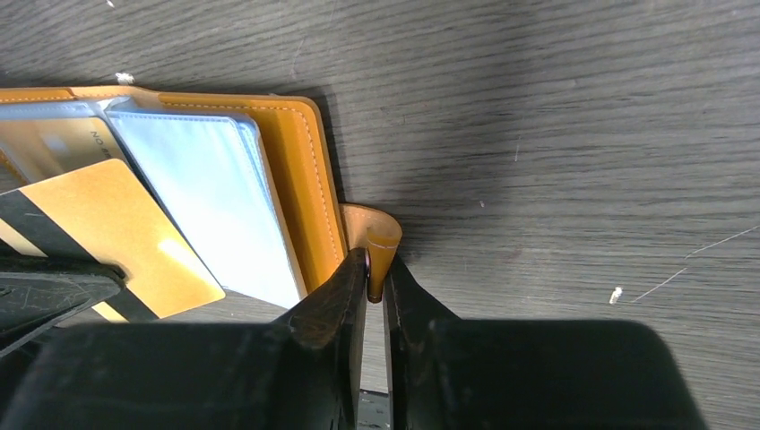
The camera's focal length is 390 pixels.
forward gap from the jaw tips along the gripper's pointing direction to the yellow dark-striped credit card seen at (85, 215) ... 1.1 cm.
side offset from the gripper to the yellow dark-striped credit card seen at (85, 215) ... Left by 11.0 cm.
